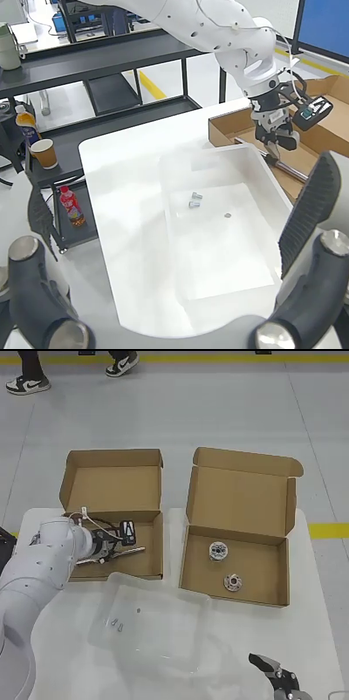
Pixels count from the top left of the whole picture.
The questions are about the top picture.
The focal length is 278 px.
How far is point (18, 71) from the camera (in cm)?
96.6
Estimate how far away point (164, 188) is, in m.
0.54
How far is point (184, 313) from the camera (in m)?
0.38
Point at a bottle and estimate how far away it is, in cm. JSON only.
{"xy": [72, 205], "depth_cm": 118.2}
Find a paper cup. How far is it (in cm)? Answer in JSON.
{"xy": [46, 153], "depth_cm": 107.8}
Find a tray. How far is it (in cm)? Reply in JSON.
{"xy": [221, 242], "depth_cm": 46.6}
